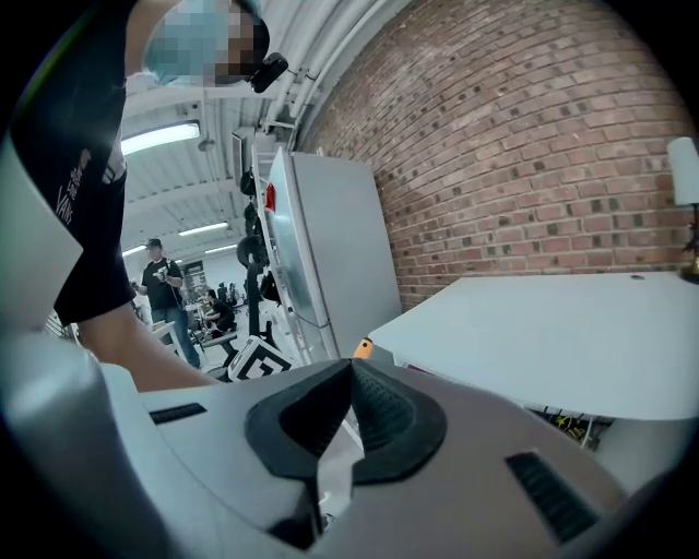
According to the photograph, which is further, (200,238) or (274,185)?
(200,238)

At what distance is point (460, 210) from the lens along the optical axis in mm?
648

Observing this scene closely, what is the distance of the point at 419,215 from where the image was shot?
831mm

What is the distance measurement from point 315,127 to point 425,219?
5.410 ft

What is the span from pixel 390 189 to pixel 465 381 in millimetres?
1023

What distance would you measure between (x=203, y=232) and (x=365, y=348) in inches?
198.93

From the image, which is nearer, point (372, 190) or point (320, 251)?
point (320, 251)

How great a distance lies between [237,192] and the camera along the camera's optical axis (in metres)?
2.808

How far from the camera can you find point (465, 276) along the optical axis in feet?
2.317

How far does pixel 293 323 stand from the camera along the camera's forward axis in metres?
1.183

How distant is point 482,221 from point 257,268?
0.999 metres

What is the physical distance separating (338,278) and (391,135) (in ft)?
2.985

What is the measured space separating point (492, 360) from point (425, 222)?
76.3cm

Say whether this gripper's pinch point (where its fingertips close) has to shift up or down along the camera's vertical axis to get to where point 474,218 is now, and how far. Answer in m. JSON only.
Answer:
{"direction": "up", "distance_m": 0.306}

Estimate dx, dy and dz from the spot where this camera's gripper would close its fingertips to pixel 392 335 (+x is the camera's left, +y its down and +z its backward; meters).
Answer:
(-0.109, 0.094, -0.280)

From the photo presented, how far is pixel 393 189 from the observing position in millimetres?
919

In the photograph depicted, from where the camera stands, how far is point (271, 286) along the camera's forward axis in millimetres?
1114

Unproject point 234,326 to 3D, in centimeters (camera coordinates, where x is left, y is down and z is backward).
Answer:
(276.4, 120.0, -332.8)

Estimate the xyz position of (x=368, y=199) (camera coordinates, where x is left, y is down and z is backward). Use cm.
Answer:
(-10.0, -44.7, -90.1)

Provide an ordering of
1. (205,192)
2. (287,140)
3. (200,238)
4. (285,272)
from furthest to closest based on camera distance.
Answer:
(200,238)
(205,192)
(287,140)
(285,272)

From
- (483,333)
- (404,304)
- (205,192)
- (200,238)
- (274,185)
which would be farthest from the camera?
(200,238)

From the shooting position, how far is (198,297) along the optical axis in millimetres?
3917

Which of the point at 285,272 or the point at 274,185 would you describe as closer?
the point at 274,185

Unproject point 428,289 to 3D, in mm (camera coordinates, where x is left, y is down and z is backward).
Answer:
(-449, 79, -905)

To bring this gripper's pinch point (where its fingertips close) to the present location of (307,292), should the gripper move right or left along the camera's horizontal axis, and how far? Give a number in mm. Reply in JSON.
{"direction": "left", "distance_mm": 190}

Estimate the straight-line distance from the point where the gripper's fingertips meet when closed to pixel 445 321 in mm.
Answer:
379

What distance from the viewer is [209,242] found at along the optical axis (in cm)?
396.7
